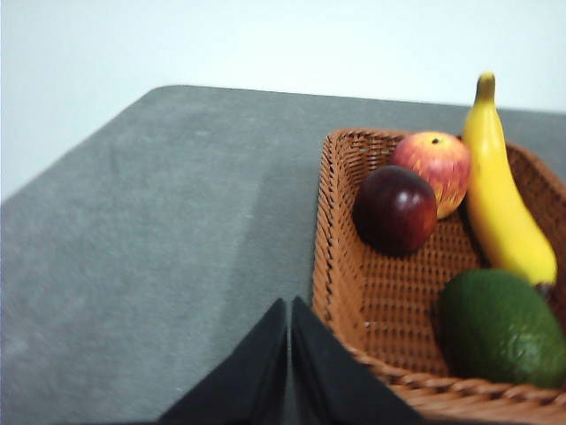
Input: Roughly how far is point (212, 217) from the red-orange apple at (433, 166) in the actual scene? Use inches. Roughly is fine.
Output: Around 8 in, point to point.
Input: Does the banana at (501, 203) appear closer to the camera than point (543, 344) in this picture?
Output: no
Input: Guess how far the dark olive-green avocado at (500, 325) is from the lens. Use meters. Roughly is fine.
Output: That's 0.21 m.
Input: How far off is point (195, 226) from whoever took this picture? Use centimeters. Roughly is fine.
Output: Depth: 35 cm.
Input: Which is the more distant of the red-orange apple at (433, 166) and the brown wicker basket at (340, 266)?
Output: My answer is the red-orange apple.
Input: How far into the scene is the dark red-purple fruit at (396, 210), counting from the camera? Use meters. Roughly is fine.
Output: The camera is 0.29 m from the dark red-purple fruit at (396, 210).
